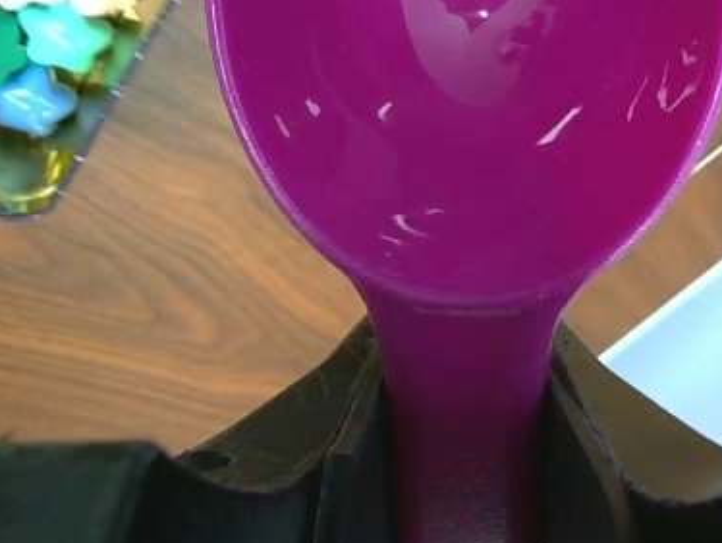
Input: Of the spot at (672, 103) and the spot at (537, 468), is the latter farther from the camera?
Output: yes
Input: in the picture how much farther away the spot at (226, 254) is than the spot at (346, 2)
Output: 23 centimetres
Input: Looking at this photo, what's the depth of the spot at (333, 97)?
Output: 9 centimetres
Input: The spot at (433, 228) — depth?
Output: 9 centimetres
Input: Tell me if the spot at (251, 43) is beyond 7 centimetres from the camera.
Output: yes
Input: The spot at (433, 228) and the spot at (251, 43): distance?
Output: 3 centimetres
Input: How distant is the spot at (346, 2) from the spot at (226, 254)?
Output: 24 centimetres
Input: So how far is the spot at (672, 103) from the spot at (333, 97)?
Output: 4 centimetres
